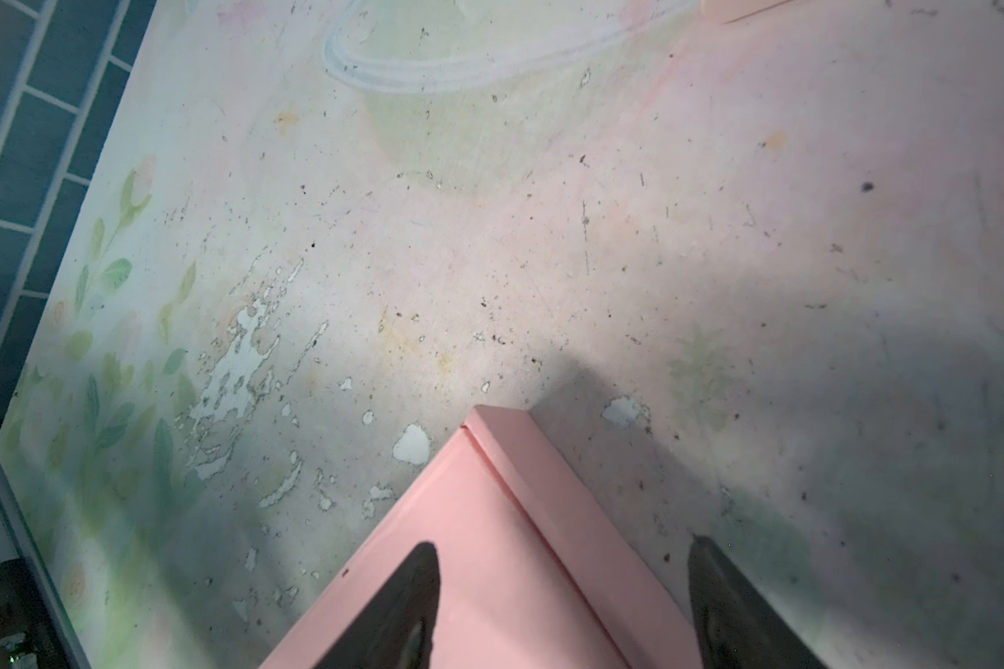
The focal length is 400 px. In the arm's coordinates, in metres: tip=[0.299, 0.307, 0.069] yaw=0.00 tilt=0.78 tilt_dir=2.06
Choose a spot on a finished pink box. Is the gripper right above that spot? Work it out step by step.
Finished pink box: at (550, 594)
Going straight down, the gripper lands at: (586, 537)
Gap right in the picture ≈ -0.009 m
Gap up in the picture ≈ -0.013 m
Picture right, in the arm's axes = (cos(yaw), sin(yaw)) = (cos(0.00), sin(0.00)) = (1.000, 0.000)
Picture up, in the arm's axes = (-sin(yaw), cos(yaw)) = (0.000, 1.000)
Move = gap right * picture right + gap up * picture up = -0.009 * (1.000, 0.000) + (-0.013) * (0.000, 1.000) = (-0.009, -0.013) m
Goal = tip + move = (0.299, 0.307) + (-0.009, -0.013) = (0.290, 0.294) m
Length of the move = sqrt((-0.009)^2 + (-0.013)^2) = 0.016 m
Lined up (within 0.02 m)? 0.016 < 0.02, so yes
